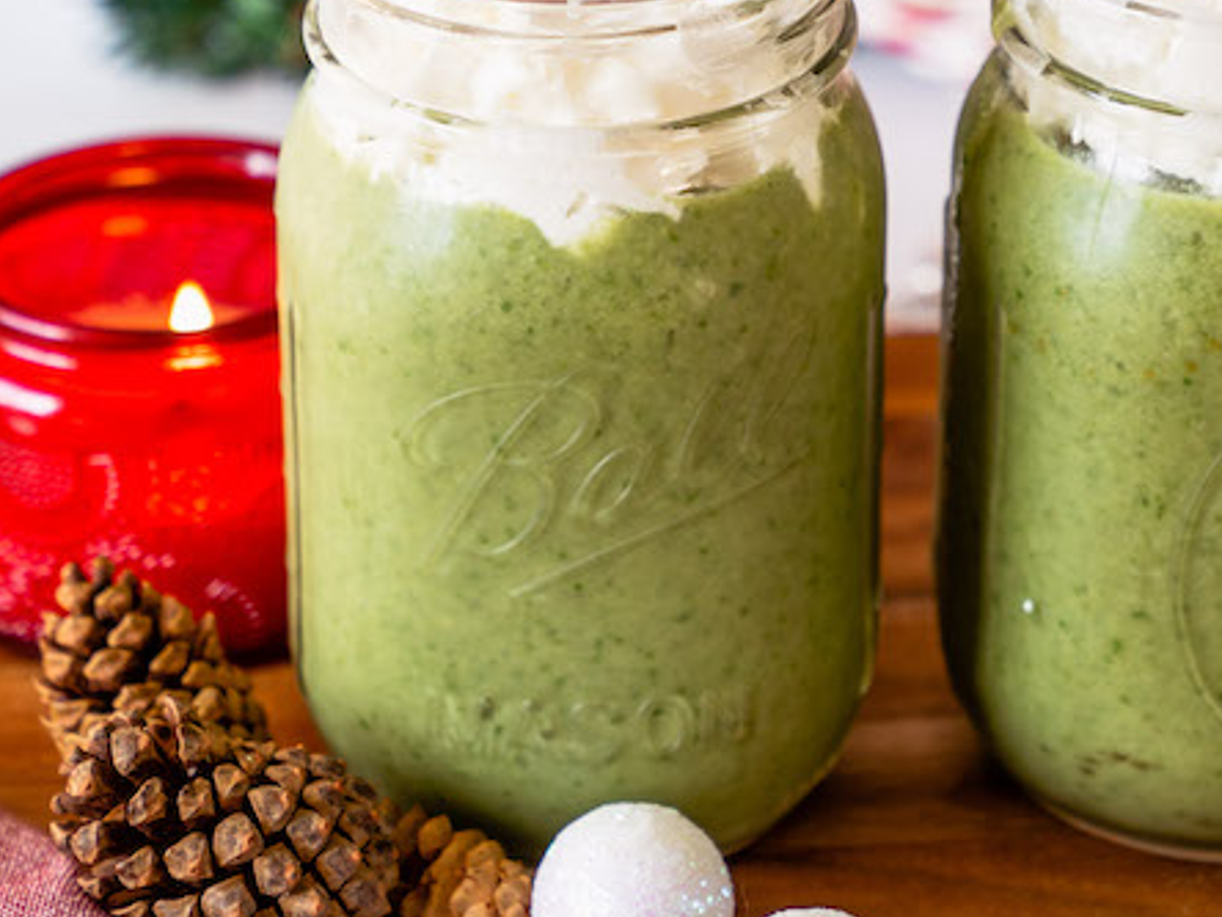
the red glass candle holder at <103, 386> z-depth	25.8 in
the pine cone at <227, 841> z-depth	23.5 in
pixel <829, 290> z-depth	24.1 in
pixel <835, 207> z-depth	24.0 in
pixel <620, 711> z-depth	24.2 in
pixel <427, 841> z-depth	24.2 in
